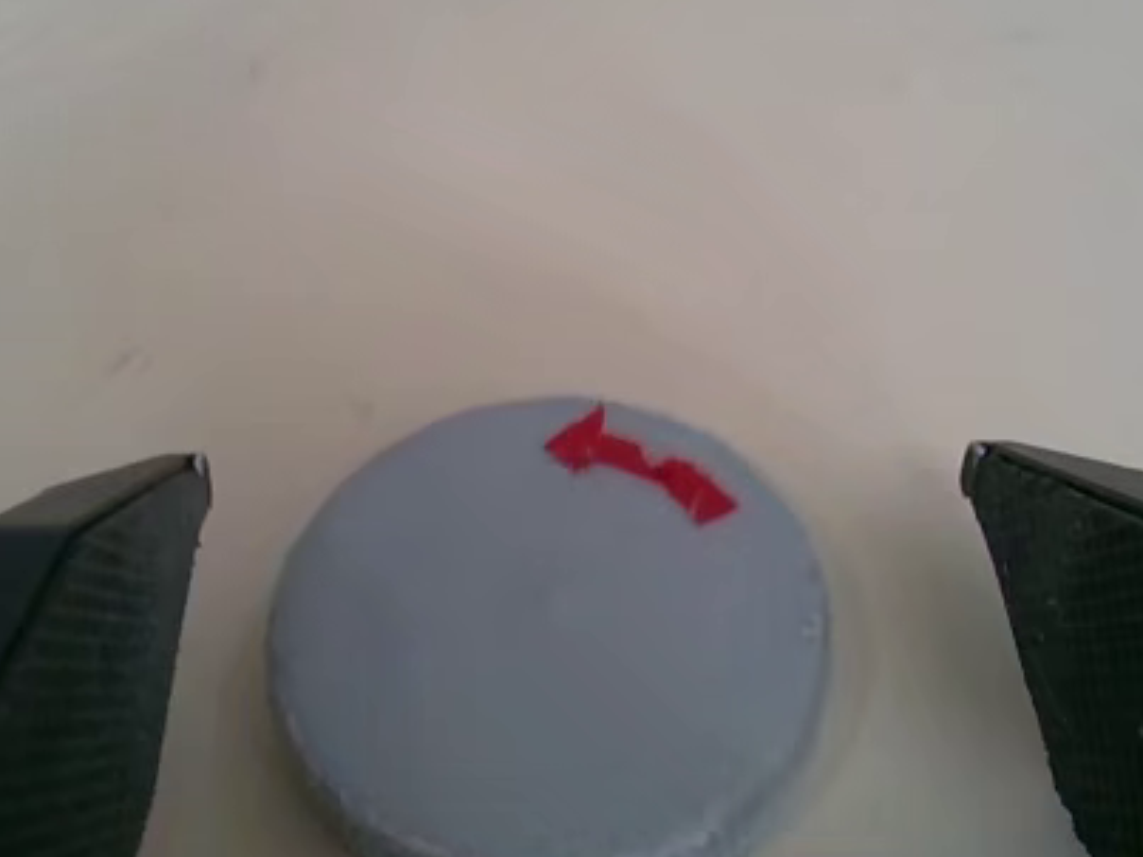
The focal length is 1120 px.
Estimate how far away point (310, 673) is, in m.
0.089
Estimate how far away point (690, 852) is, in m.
0.081
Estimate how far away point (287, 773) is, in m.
0.098
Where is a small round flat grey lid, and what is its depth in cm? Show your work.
Pixel: (551, 648)
Opposite edges: (270, 661), (826, 661)
Size in pixels = 826 - 270 = 556 px
Actual size ≈ 4.5 cm
Distance from the camera = focal length × actual size / size in pixels = 1120 × 4.5 / 556 = 9.1 cm
